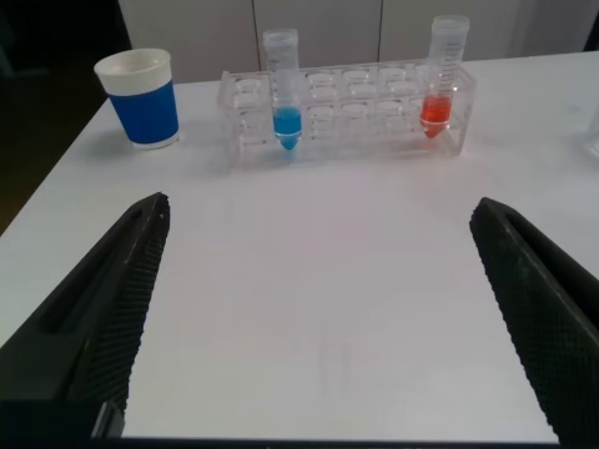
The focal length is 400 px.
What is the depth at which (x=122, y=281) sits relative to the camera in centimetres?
8.4

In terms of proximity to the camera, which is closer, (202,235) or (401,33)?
(202,235)

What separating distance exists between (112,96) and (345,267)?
0.30 meters

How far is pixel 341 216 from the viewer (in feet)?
1.15

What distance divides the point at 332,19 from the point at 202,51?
41.9cm

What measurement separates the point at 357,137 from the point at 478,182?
4.89 inches

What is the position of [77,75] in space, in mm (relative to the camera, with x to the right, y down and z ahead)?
(-1525, -1027, 2693)

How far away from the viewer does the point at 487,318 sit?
0.27m

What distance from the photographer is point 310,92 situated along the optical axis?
39.3 cm

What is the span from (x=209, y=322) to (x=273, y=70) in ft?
0.75

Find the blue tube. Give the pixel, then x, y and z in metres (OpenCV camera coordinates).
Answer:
(286,94), at (-0.013, -0.124, 0.384)

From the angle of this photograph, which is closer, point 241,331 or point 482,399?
point 482,399

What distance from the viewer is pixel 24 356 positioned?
6.6cm

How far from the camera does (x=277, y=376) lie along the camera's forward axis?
0.24 metres

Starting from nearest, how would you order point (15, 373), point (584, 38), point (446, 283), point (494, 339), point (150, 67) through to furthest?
point (15, 373) < point (494, 339) < point (446, 283) < point (150, 67) < point (584, 38)

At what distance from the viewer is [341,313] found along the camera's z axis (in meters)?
0.28

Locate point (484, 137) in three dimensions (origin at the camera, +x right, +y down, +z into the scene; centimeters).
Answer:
(19.7, -9.2, 43.7)

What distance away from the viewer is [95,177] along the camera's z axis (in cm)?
41.8
